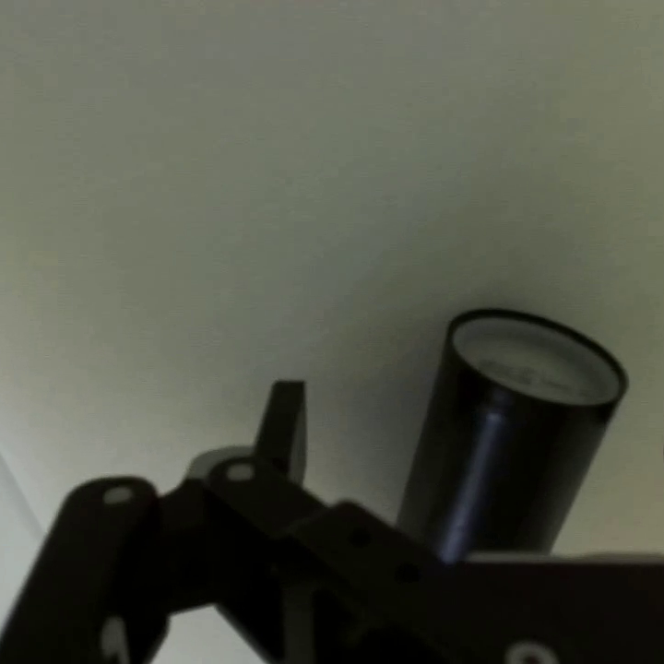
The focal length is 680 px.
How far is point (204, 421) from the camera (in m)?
0.162
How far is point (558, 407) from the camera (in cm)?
14.2
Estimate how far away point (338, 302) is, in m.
0.157
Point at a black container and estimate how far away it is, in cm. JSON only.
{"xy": [502, 462], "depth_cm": 14.8}
